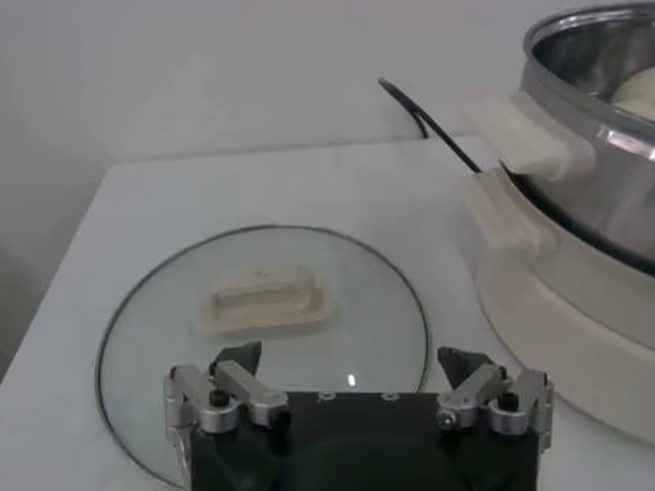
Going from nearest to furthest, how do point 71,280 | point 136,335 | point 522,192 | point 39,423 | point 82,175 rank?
point 522,192
point 39,423
point 136,335
point 71,280
point 82,175

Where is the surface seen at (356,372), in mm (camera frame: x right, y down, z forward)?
(23, 101, 347)

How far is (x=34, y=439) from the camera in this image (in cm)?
31.6

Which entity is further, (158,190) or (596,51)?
(158,190)

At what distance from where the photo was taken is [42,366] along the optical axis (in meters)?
0.360

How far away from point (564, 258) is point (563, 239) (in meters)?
0.014

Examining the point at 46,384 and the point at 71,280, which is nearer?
the point at 46,384

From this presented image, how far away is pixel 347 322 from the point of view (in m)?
0.384

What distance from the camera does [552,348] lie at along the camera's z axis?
1.004 feet

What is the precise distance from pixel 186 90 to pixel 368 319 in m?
0.372

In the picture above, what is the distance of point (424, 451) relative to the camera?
0.132 meters

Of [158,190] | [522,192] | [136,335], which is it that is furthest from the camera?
[158,190]

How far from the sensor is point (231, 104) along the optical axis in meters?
0.567

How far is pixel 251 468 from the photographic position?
12.4cm

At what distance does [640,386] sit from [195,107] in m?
0.538

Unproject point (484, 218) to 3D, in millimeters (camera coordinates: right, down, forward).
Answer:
(103, -18, 287)

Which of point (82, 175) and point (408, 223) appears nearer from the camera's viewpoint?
point (408, 223)

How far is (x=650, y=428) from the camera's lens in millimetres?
278

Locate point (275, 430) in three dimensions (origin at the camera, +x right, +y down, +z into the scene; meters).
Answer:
(-0.017, 0.060, 0.142)

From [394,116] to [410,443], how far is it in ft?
1.759

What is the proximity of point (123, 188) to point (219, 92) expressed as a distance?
17.1 centimetres

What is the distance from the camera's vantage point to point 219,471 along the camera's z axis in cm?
12.9

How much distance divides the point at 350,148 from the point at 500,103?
1.153 ft
